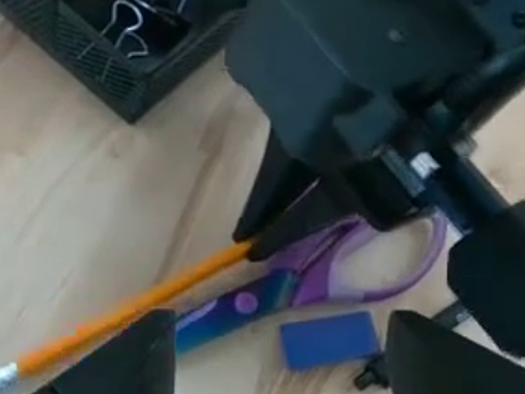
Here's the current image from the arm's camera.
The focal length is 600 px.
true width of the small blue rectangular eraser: 2.1 cm
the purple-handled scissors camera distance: 29.1 cm
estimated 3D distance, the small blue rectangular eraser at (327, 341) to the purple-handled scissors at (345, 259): 4.5 cm
